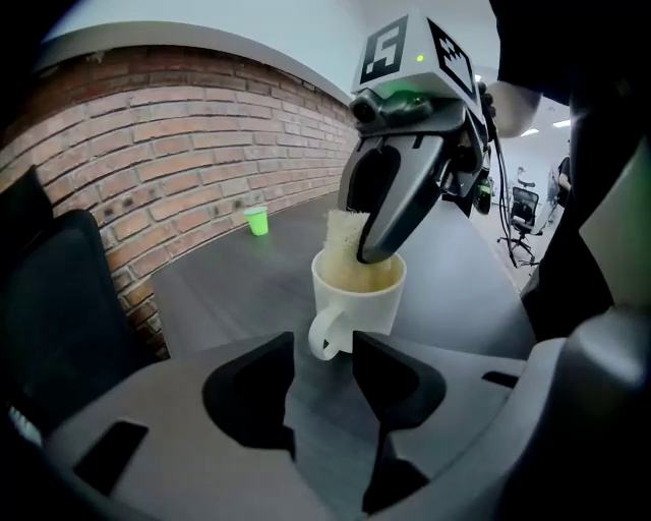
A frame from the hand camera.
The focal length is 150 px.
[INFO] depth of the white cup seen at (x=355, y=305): 0.109 m.
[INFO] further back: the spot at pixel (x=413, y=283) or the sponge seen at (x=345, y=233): The spot at pixel (x=413, y=283).
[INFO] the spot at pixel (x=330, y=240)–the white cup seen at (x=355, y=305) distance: 0.056 m.
